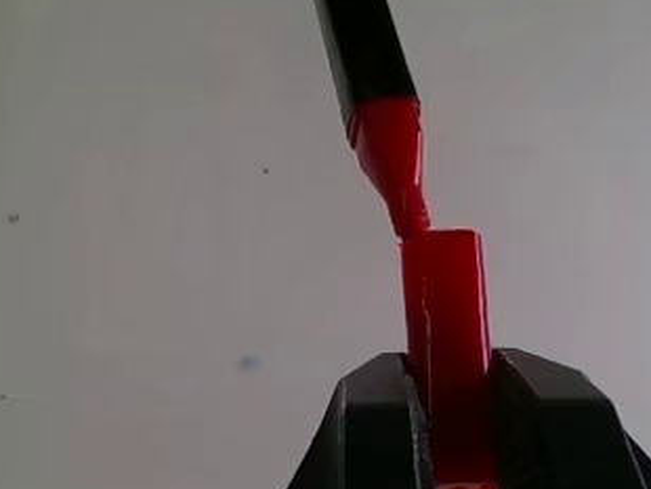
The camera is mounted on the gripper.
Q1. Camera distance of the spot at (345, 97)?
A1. Around 11.6 centimetres.

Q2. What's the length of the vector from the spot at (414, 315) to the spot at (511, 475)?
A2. Around 2.4 centimetres.

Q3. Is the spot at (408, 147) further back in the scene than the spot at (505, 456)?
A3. Yes.

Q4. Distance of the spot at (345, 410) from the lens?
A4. Roughly 7.6 centimetres.

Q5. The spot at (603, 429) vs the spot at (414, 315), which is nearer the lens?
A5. The spot at (603, 429) is nearer.

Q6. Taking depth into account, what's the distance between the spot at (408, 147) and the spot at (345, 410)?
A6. Straight line: 4.5 centimetres.

